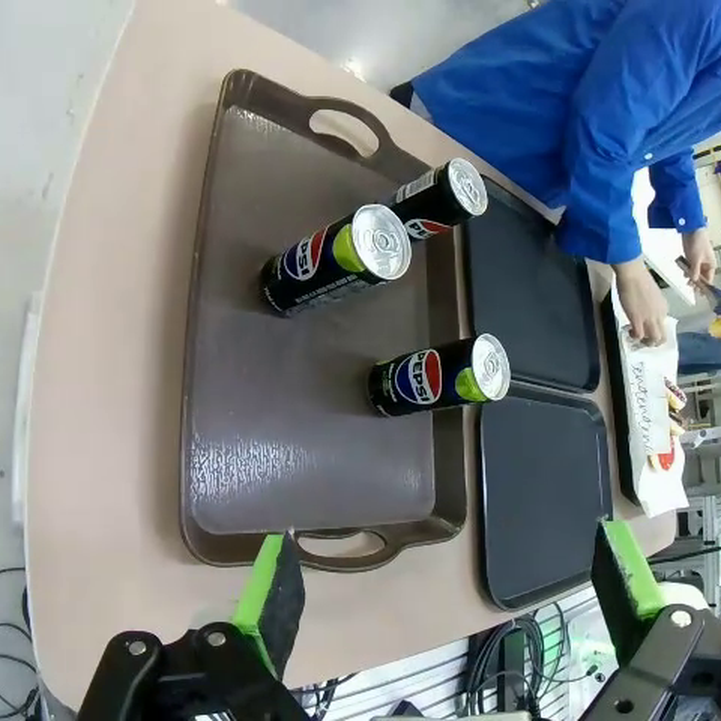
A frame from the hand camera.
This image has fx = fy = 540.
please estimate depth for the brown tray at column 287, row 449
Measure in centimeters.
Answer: The brown tray at column 287, row 449 sits about 39.9 cm away.
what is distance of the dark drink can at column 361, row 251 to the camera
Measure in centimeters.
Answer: Looks like 32.4 cm.
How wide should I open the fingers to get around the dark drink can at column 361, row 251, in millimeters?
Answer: Somewhere near 47 mm.
